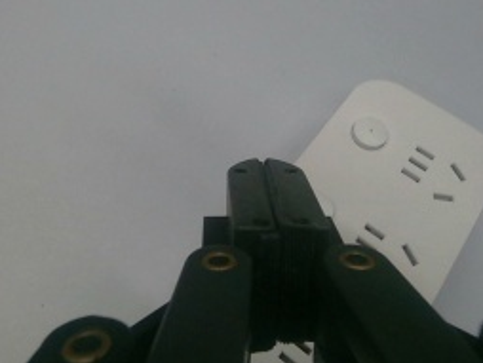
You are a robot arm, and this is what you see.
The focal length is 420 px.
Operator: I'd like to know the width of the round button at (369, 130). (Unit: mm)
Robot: 15mm
